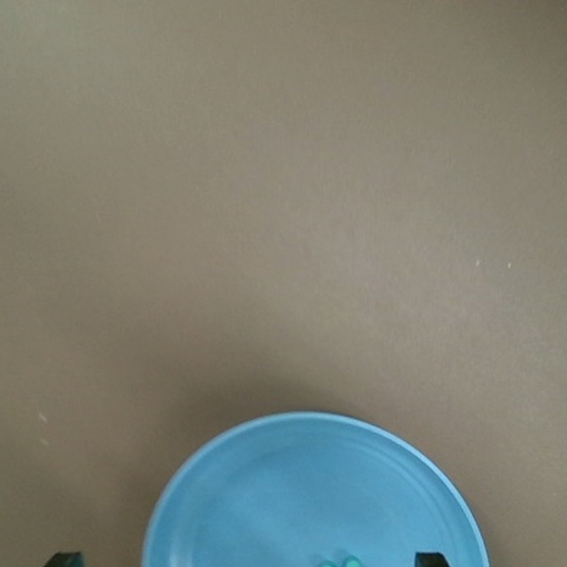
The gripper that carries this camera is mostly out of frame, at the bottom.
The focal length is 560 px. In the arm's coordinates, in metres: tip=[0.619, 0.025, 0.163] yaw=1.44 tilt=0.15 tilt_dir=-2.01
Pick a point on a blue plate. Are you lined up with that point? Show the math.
Blue plate: pixel (253, 505)
Going straight down, the gripper lands at: (309, 446)
Gap right in the picture ≈ -0.036 m
Gap up in the picture ≈ -0.036 m
Picture right, in the arm's axes = (cos(yaw), sin(yaw)) = (cos(1.44), sin(1.44)) = (0.130, 0.991)
Picture up, in the arm's axes = (-sin(yaw), cos(yaw)) = (-0.991, 0.130)
Move = gap right × picture right + gap up × picture up = -0.036 × (0.130, 0.991) + (-0.036) × (-0.991, 0.130) = (0.031, -0.040) m
New position = tip + move = (0.619, 0.025) + (0.031, -0.040) = (0.650, -0.015) m
Distance to move = √(0.031² + (-0.040)²) = 0.051 m
Lined up (within 0.02 m)? 0.051 ≥ 0.02, so no
